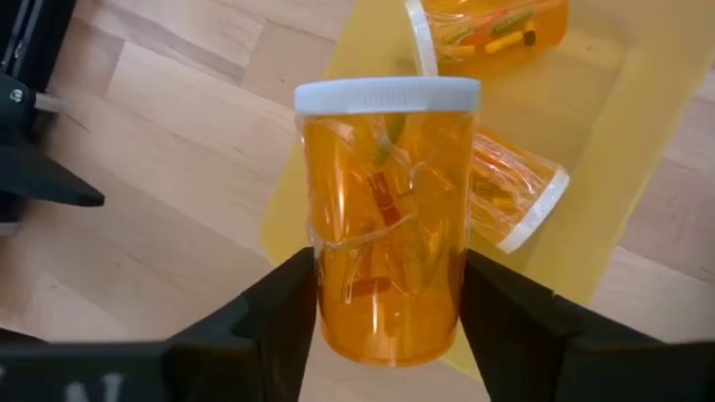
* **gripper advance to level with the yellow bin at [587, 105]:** 9.7 centimeters
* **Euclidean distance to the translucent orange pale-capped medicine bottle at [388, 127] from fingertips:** 4.6 centimeters
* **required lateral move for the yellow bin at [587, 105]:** right
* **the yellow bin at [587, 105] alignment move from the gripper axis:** 11.0 centimeters to the right, then 3.7 centimeters up
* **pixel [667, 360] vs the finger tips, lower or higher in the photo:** lower
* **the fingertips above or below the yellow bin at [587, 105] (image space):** below
